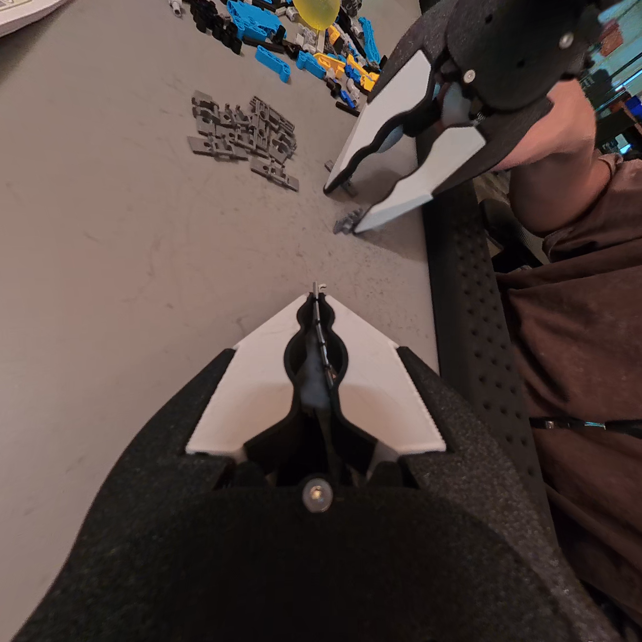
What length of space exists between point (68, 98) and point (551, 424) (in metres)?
0.48

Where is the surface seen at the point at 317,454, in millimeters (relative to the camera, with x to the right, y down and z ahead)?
(-2, 74, 150)

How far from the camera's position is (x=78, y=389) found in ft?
0.35

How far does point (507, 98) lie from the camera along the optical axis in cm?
15.5

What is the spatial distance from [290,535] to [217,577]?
1.2cm

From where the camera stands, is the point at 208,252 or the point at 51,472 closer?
the point at 51,472

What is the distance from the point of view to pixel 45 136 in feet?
0.43

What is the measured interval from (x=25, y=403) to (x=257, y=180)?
0.576ft

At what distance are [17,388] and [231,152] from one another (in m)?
0.17

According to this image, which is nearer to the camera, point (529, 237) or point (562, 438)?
point (562, 438)

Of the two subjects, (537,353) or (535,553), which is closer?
(535,553)

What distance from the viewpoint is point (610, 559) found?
9.97 inches

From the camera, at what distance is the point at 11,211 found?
115 millimetres

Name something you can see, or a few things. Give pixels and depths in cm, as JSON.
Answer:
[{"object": "table", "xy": [121, 243], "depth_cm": 13.4}]

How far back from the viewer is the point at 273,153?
8.27 inches

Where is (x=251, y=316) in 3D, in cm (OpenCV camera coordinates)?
(-4.0, -0.3, 15.7)

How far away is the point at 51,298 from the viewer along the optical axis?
0.369 feet

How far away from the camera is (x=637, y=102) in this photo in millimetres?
3087
